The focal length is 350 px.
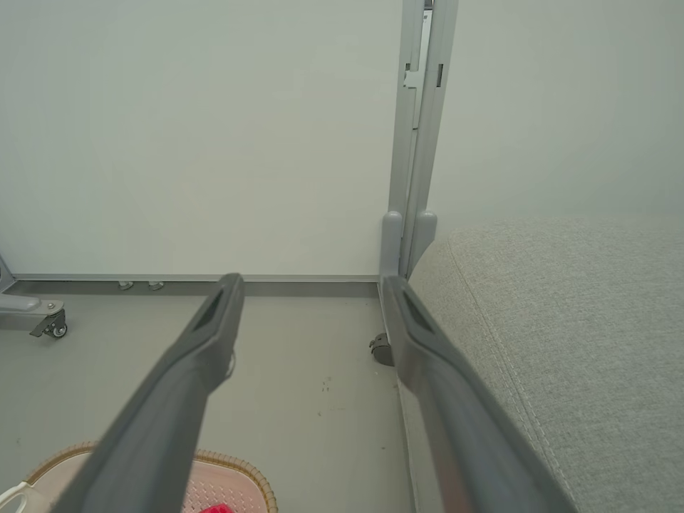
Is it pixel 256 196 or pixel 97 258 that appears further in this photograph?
pixel 97 258

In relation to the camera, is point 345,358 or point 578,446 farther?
point 345,358

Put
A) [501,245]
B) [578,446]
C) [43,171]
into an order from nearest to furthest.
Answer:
[578,446] < [501,245] < [43,171]

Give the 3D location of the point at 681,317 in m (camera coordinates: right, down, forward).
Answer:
(0.253, 0.045, 0.283)

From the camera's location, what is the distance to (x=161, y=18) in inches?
21.11

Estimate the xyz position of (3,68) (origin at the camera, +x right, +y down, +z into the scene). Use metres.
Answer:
(-0.623, -0.351, 0.553)

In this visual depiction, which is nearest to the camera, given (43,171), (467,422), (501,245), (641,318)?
(467,422)

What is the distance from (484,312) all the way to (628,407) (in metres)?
0.121

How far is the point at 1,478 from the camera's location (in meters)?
0.470

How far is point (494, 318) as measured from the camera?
0.322 metres

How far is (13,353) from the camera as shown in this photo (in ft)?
2.230

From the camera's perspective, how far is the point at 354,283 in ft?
2.960

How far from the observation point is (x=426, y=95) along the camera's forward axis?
24.39 inches

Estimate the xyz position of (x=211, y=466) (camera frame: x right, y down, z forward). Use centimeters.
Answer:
(-14.9, 24.1, 38.3)

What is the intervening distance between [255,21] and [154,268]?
1.883 feet

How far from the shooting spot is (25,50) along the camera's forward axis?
1.777ft

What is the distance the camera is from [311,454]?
538 mm

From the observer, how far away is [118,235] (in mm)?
744

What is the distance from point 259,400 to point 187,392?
1.978 feet

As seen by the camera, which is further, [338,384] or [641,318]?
[338,384]

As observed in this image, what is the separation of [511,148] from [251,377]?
641mm

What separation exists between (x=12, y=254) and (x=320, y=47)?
0.876 metres

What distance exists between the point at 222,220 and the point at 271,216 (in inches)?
4.28
